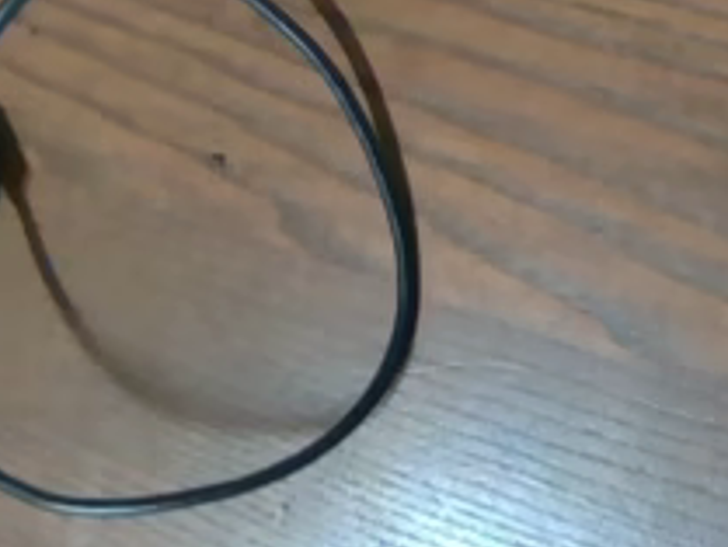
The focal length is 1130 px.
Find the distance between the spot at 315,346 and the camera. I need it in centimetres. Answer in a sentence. Relative to the camera, the spot at 315,346 sits at a depth of 31.0 cm.
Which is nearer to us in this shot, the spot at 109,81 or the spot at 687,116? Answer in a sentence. Looking at the spot at 109,81 and the spot at 687,116, the camera sits closer to the spot at 687,116.
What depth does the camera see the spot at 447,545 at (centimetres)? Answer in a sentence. The spot at 447,545 appears at a camera distance of 29.8 cm.
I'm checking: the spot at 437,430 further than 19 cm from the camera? yes
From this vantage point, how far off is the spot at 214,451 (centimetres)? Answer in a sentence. The distance between the lens and the spot at 214,451 is 32.5 cm.
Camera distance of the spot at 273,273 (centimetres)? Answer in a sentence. The picture puts the spot at 273,273 at a depth of 31.3 cm.
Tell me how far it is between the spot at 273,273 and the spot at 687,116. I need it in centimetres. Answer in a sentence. The real-world distance between the spot at 273,273 and the spot at 687,116 is approximately 11.8 cm.
